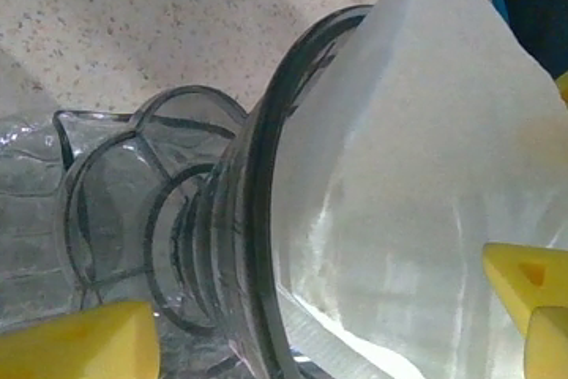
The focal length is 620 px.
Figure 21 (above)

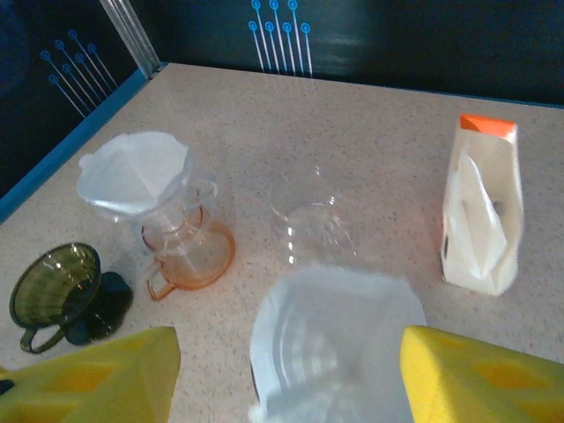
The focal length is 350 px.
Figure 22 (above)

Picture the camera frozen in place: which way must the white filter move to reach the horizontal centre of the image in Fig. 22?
Right.
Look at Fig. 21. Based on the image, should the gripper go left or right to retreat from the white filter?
Left.
